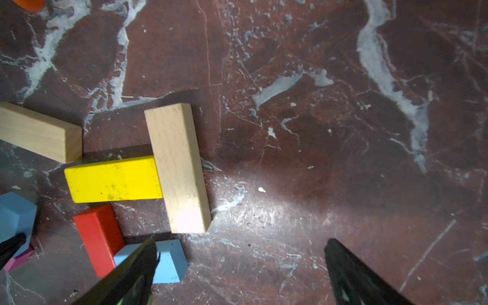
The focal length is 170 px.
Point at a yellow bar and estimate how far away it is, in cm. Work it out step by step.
Pixel: (126, 179)
Opposite edges: (110, 160), (115, 200)
Span in the image = √((115 − 110)² + (200 − 160)²) = 40 px
Actual span ≈ 3.1 cm
Distance = focal length × actual span ÷ span in the image = 170 × 3.1 ÷ 40 = 13.2 cm
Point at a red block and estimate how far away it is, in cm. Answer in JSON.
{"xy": [97, 226], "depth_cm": 15.0}
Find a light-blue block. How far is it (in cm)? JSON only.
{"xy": [171, 268], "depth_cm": 14.1}
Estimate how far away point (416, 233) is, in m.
0.11
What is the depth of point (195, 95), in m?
0.12
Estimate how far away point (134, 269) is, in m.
0.08
